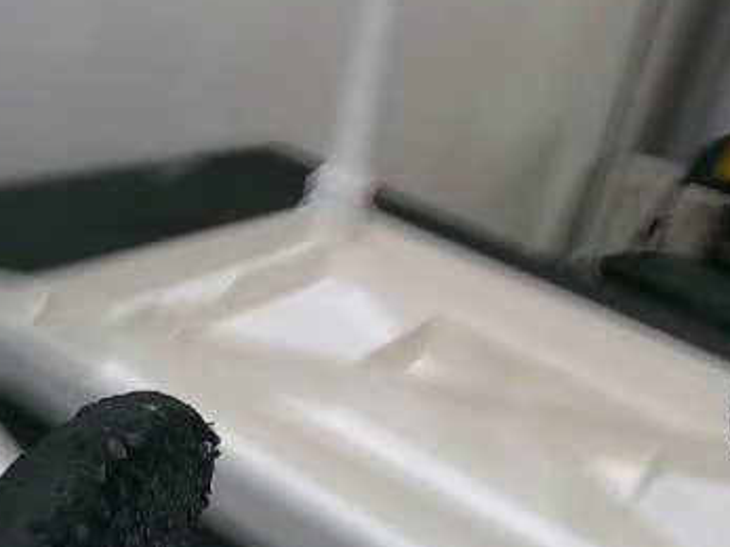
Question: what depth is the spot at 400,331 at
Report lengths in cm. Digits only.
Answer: 53.8

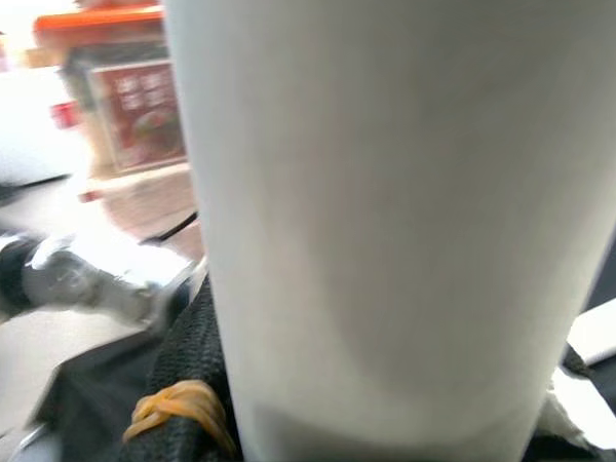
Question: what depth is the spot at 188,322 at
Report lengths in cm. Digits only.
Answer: 7.0

